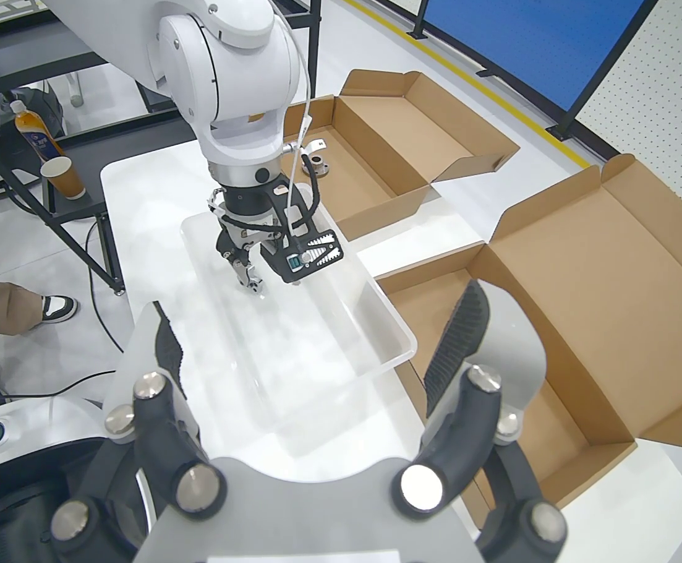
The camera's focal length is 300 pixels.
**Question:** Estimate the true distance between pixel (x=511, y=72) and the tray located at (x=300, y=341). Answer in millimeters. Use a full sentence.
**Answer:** Between pixel (x=511, y=72) and the tray located at (x=300, y=341), the distance is 2336 millimeters.

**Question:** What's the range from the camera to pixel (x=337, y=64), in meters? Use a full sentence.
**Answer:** Pixel (x=337, y=64) appears at a camera distance of 1.930 meters.

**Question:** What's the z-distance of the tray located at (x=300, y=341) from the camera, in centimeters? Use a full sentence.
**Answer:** In camera coordinates, the tray located at (x=300, y=341) has a depth of 42.2 centimeters.

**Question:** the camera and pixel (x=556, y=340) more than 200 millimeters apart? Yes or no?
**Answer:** yes

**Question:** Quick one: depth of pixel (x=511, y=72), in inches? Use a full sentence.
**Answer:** The z-distance from the camera to pixel (x=511, y=72) is 73.1 inches.

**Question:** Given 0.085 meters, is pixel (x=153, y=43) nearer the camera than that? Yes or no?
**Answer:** no

